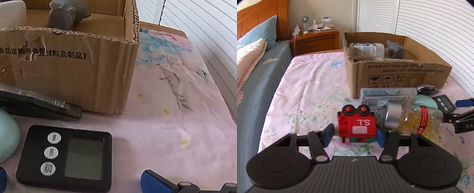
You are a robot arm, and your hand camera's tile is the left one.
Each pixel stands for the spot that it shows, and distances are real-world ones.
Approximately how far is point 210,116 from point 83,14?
212 mm

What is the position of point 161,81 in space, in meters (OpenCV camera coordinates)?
(0.052, -0.018, 0.248)

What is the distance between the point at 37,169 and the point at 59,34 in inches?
3.78

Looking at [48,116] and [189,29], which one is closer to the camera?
[48,116]

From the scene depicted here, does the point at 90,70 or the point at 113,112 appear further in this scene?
the point at 113,112

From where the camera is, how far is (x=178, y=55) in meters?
0.30

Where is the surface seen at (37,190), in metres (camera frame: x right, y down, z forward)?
(-0.055, 0.066, 0.128)

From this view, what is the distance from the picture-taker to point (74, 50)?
14.4 centimetres

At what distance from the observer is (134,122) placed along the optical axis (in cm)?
19.0

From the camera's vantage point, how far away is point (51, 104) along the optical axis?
16.1 cm

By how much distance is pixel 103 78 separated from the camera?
15.9 centimetres

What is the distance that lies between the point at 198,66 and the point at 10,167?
0.902 ft

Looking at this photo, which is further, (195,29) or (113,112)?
(195,29)

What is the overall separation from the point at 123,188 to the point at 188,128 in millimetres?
92

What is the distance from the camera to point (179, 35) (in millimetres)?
383

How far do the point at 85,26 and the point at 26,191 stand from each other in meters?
0.25

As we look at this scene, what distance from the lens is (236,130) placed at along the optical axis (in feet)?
0.68

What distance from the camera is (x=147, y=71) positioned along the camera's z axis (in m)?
0.26

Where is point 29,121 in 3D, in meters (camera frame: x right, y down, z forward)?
(-0.076, 0.021, 0.167)

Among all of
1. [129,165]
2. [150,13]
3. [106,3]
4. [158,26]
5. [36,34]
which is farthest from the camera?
[150,13]

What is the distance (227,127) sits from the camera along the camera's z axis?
206 millimetres

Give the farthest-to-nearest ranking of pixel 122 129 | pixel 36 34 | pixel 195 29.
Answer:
pixel 195 29, pixel 122 129, pixel 36 34

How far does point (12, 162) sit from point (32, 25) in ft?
0.76
